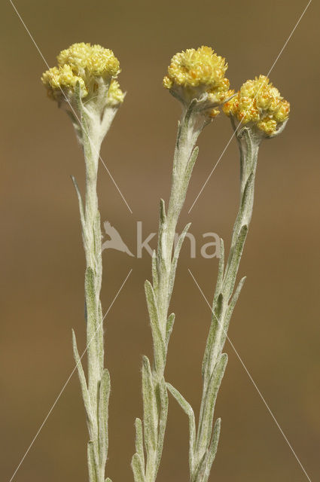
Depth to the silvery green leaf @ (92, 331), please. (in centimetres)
25.6
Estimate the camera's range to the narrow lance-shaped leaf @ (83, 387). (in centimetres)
25.7
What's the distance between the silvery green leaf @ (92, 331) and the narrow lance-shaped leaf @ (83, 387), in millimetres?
15
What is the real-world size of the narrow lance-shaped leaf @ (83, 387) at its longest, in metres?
0.028
